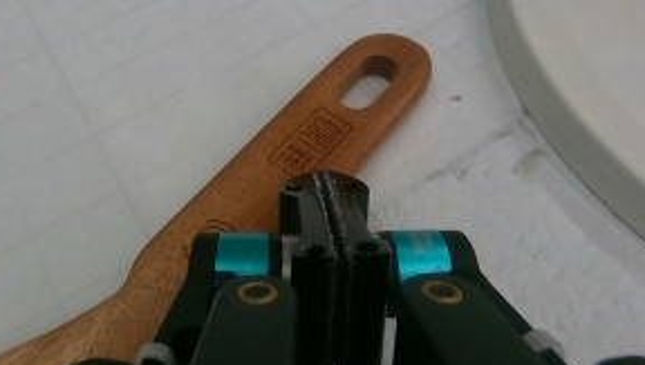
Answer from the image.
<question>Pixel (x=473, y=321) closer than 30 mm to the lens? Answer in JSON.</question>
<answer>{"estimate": false}</answer>
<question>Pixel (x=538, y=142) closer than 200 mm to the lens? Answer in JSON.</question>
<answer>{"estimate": true}</answer>
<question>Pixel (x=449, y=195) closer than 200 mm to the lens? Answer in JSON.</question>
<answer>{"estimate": true}</answer>
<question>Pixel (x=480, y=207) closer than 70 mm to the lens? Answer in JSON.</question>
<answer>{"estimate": false}</answer>
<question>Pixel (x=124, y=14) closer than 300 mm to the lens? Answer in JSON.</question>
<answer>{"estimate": true}</answer>
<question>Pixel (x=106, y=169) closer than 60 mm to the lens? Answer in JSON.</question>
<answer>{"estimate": false}</answer>
